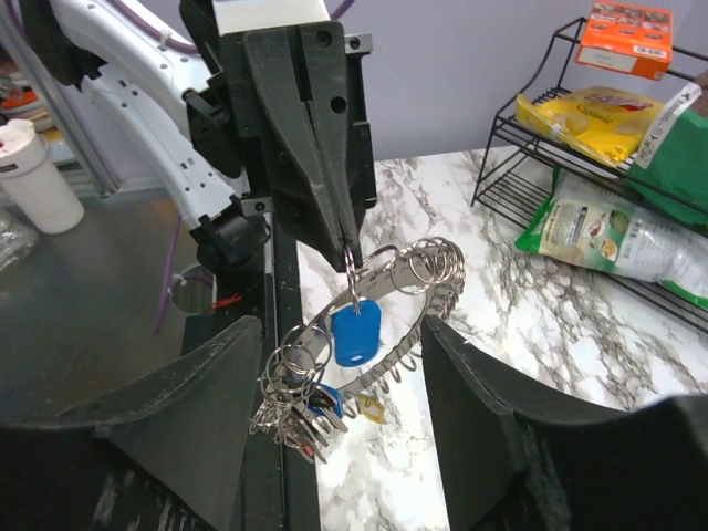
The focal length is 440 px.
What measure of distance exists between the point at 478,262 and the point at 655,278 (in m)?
0.229

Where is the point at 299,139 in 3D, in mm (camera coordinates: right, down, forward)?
(-27, -59, 201)

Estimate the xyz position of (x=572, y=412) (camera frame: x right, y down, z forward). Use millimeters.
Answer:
(33, 22, 67)

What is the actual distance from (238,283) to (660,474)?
614 mm

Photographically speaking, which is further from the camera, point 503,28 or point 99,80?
point 503,28

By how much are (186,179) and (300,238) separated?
33.5cm

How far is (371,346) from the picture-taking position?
0.181m

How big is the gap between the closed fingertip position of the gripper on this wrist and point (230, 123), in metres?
0.245

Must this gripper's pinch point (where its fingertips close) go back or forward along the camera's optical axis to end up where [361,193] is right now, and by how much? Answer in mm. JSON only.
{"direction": "forward", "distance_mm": 104}

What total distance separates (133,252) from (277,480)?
434 mm

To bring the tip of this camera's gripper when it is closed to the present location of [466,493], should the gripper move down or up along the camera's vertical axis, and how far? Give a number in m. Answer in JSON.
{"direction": "down", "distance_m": 0.027}

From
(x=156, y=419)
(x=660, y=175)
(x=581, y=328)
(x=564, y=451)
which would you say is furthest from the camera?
(x=581, y=328)

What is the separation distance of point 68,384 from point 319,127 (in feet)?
1.773

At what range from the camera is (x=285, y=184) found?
0.230m

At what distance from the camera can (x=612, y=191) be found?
54.6cm

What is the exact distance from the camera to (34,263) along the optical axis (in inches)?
26.96

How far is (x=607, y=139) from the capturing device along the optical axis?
545mm

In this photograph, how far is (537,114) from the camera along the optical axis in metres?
0.582

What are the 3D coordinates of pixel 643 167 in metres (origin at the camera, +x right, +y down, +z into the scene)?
(0.337, -0.118, 0.506)

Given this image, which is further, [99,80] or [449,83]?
[449,83]

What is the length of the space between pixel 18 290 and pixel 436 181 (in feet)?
2.286

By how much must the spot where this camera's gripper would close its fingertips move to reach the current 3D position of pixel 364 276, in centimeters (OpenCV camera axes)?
(0.9, -1.6, 3.3)

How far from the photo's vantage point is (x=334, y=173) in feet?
0.644

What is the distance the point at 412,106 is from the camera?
0.785 m

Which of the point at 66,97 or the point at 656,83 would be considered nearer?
the point at 66,97

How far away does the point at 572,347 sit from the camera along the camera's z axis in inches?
22.22

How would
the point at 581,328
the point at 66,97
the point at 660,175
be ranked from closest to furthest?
the point at 660,175
the point at 581,328
the point at 66,97
